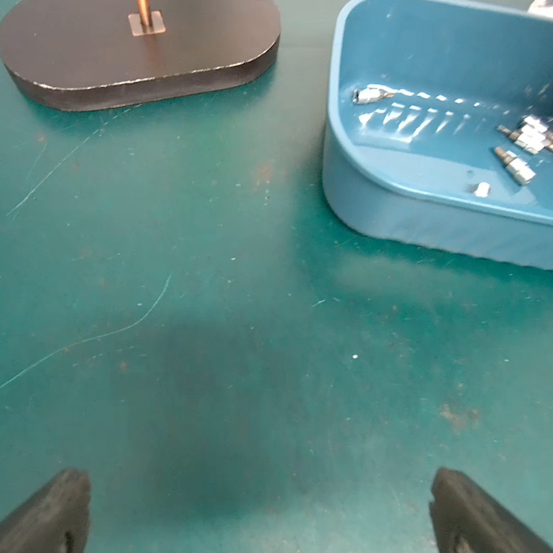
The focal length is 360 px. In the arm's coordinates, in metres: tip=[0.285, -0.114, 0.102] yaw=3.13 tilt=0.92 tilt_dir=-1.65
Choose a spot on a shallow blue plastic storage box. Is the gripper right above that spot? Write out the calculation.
Shallow blue plastic storage box: pixel (476, 238)
Where the gripper would land: (247, 484)
Gap right in the image: about 0.129 m
Gap up in the image: about 0.118 m
Image right, in the arm's axes = (cos(yaw), sin(yaw)) = (cos(3.13), sin(3.13)) = (-1.000, 0.012)
Image up, in the arm's axes = (-sin(yaw), cos(yaw)) = (-0.012, -1.000)
Move = gap right * image right + gap up * image up = 0.129 * (-1.000, 0.012) + 0.118 * (-0.012, -1.000) = (-0.130, -0.116) m
New position = tip + move = (0.285, -0.114) + (-0.130, -0.116) = (0.155, -0.230) m
Length of the move = sqrt((-0.130)^2 + (-0.116)^2) = 0.174 m
Lined up (within 0.02 m)? 0.174 >= 0.02, so no
